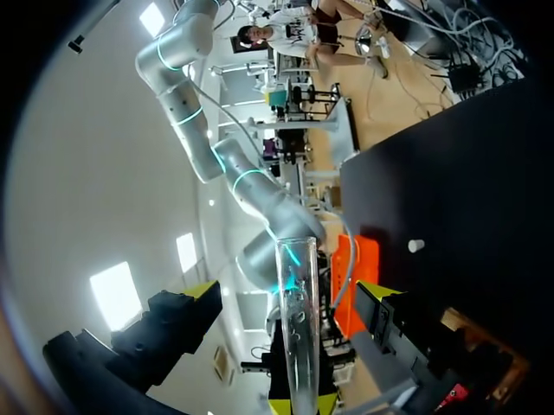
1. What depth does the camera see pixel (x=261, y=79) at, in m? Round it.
4.3 metres.
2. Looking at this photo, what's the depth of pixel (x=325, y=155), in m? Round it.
Depth: 3.1 metres.
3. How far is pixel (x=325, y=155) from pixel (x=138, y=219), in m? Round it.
roughly 3.1 metres
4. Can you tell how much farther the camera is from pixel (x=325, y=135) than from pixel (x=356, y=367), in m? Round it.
0.9 metres behind.
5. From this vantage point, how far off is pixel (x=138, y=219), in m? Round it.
1.7 metres.
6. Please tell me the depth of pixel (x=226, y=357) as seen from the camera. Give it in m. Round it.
Roughly 3.3 metres.
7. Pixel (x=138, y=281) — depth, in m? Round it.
1.5 metres.
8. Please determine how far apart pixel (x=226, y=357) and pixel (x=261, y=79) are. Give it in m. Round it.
Close to 7.6 metres.
